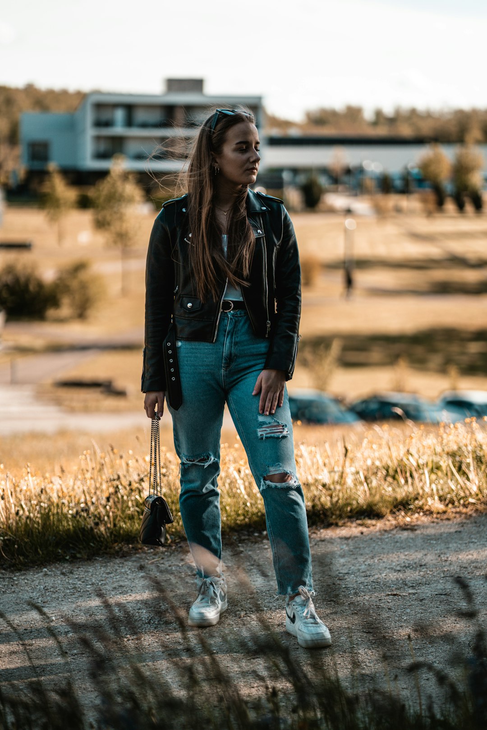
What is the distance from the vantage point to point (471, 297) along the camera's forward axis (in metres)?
52.2

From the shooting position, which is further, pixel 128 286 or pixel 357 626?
pixel 128 286

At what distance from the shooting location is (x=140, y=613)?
330 centimetres

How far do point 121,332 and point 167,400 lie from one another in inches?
1549

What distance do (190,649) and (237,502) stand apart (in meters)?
2.09

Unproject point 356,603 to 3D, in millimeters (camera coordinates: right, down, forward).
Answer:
(455, 962, 3346)

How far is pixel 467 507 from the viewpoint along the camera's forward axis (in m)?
4.57

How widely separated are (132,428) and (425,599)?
17.8 metres

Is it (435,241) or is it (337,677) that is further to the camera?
(435,241)

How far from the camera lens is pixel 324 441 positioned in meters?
5.91

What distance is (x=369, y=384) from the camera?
3109 cm

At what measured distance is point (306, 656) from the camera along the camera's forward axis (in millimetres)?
2873

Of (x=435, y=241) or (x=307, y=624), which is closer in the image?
(x=307, y=624)

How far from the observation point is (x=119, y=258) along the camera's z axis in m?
61.5

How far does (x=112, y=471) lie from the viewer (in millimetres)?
4719

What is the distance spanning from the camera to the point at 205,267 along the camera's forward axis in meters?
3.15

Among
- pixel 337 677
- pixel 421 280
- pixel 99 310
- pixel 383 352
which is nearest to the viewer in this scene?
pixel 337 677

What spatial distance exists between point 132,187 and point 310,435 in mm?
50311

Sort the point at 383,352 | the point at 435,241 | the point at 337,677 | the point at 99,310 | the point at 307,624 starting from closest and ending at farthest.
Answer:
the point at 337,677 → the point at 307,624 → the point at 383,352 → the point at 99,310 → the point at 435,241

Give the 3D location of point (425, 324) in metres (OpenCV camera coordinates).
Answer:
(9.48, -2.09, 43.12)

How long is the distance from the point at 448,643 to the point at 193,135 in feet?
7.00

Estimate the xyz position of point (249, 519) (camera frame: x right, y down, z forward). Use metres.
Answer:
(0.03, 0.82, 4.38)

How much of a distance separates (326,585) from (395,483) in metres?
1.31
